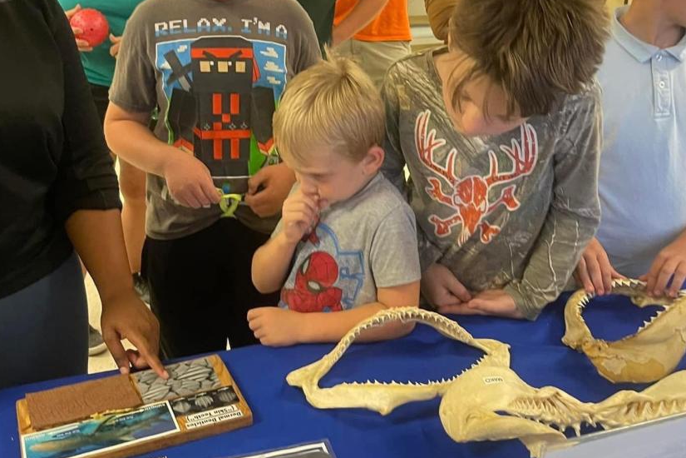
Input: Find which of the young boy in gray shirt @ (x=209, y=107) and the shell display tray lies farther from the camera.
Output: young boy in gray shirt
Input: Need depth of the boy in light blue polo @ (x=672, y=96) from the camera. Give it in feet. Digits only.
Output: 5.8
